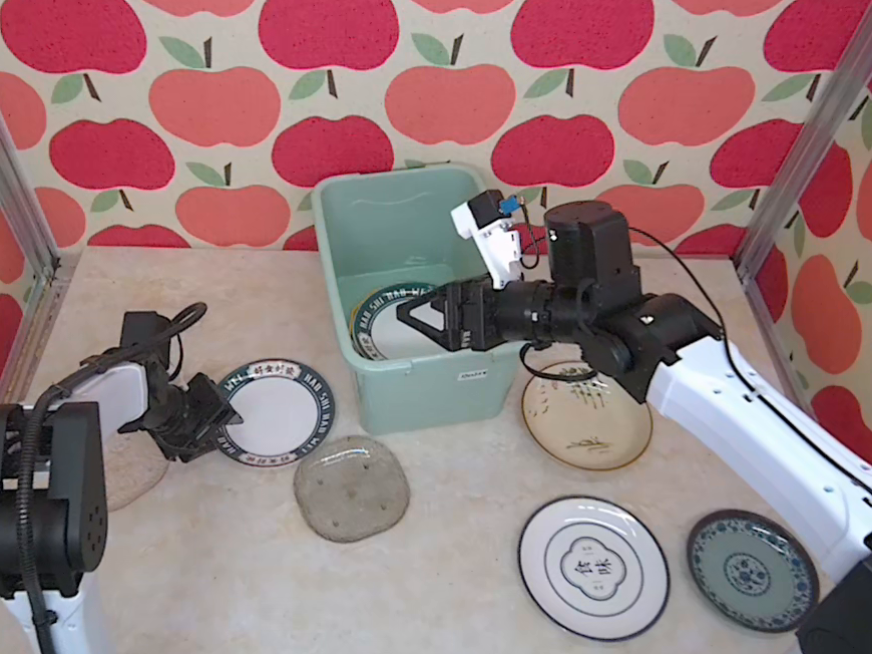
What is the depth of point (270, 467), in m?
0.98
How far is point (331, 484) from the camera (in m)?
0.97
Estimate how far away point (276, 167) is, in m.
1.14
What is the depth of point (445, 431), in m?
1.02
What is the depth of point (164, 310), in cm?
117.5
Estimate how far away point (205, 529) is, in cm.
93.7
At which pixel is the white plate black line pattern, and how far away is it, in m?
(590, 569), 0.892 m
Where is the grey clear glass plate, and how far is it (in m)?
(349, 487), 0.969 m
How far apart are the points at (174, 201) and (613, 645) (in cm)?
89.4
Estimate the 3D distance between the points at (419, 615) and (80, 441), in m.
0.50
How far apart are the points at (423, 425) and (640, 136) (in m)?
0.55
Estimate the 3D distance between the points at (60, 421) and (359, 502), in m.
0.49
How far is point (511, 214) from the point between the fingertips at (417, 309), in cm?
13.9
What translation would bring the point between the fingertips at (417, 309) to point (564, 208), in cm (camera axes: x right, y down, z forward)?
11.9, -8.6, -12.4
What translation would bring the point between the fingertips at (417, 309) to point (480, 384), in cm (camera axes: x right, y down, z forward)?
9.6, 9.2, 18.0
